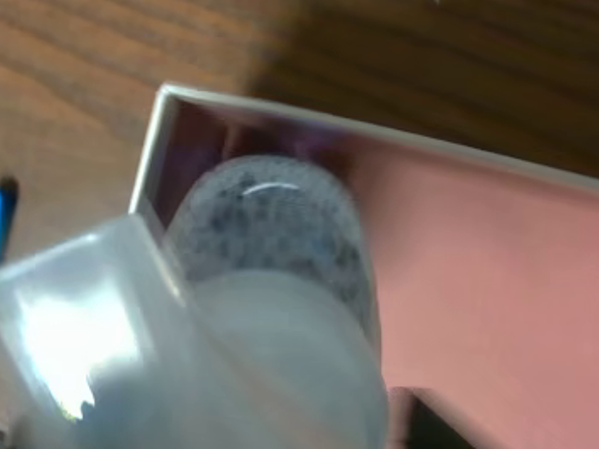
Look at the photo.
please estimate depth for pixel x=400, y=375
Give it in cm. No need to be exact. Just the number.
21
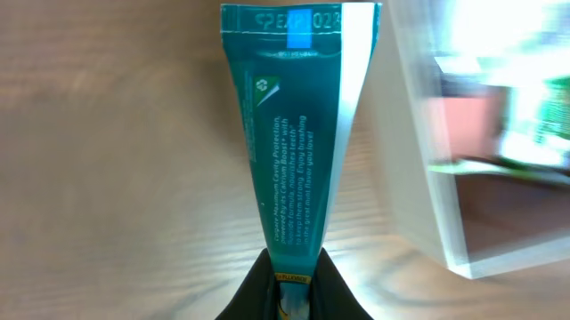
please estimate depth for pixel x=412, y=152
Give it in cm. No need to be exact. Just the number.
27
